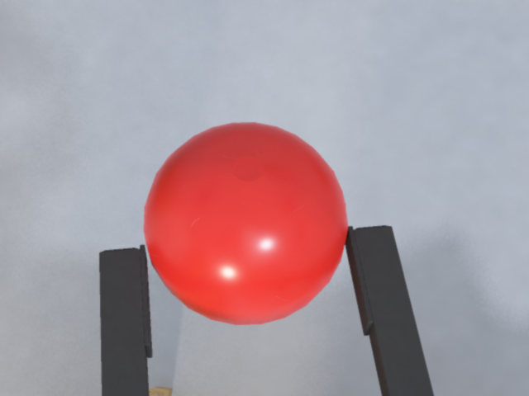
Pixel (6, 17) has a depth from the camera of 118.9 centimeters.
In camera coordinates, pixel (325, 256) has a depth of 26.3 centimeters.
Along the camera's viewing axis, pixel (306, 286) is 26.3 centimeters out.
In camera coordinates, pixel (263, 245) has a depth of 25.1 centimeters.
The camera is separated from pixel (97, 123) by 116.0 centimeters.
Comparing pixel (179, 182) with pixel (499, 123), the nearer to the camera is pixel (179, 182).
